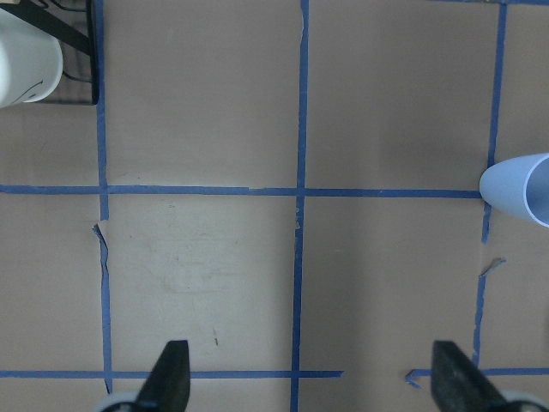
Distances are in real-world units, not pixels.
line length the spot at pixel x=234, y=324 to the spot at pixel x=232, y=128: 24.7 centimeters
camera depth of the spot at pixel x=465, y=124: 49.5 centimeters
range to the spot at pixel x=234, y=324: 51.0 centimeters
distance from camera to the spot at pixel x=292, y=112: 48.5 centimeters
3D distance between the spot at pixel x=465, y=124 and the spot at pixel x=292, y=112: 21.6 centimeters
